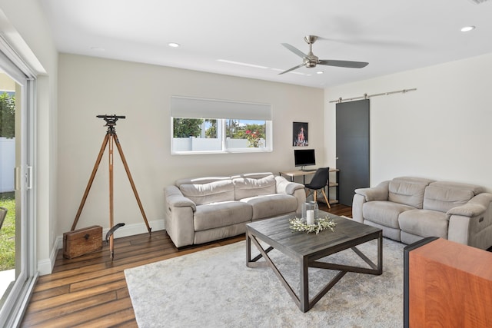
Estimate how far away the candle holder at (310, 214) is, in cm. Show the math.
Edges: (309, 200), (309, 225)
Physical size ≈ 26.4 cm
Apparent size = 225 − 200 = 25 px
Focal length ≈ 270 px
Depth = focal length × physical size / apparent size = 270 × 26.4 / 25 = 285.1 cm
